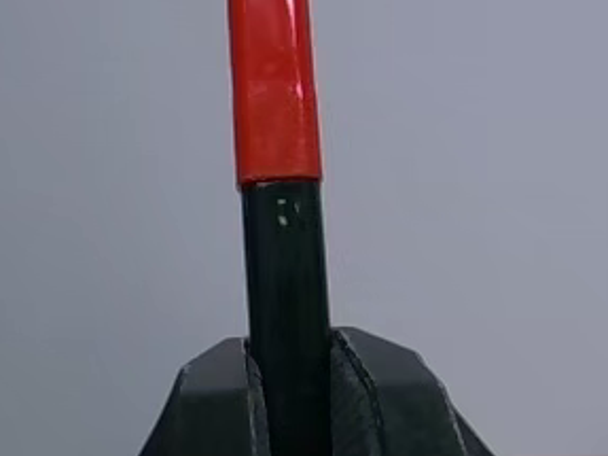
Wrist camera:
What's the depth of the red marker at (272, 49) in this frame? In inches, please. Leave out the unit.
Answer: 4
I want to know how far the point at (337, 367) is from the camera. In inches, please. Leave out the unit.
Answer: 4
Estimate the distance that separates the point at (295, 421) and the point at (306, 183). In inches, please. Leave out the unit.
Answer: 1
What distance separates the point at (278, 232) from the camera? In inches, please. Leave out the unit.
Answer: 4
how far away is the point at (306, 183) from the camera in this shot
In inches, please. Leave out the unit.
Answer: 4
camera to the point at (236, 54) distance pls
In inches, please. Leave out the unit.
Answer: 4
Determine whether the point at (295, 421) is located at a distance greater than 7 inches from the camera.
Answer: no
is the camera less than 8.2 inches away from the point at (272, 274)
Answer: yes
